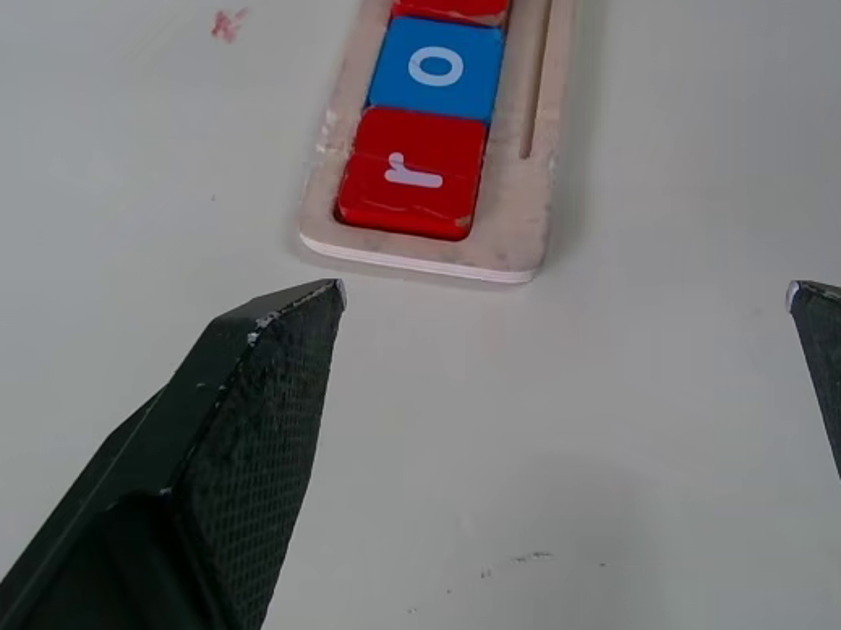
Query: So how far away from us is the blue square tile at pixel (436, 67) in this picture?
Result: Maybe 16.6 centimetres.
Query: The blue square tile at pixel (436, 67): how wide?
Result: About 3.1 centimetres across.
